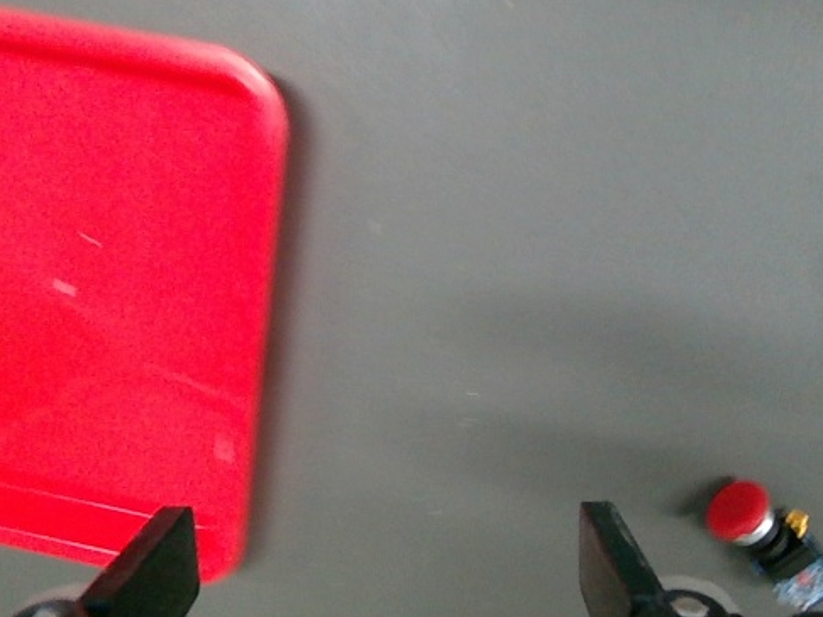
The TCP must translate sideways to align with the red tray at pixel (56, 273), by 22.5cm left.
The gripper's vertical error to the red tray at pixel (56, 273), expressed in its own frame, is 5.6cm up.
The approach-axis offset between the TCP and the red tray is 25.0cm.
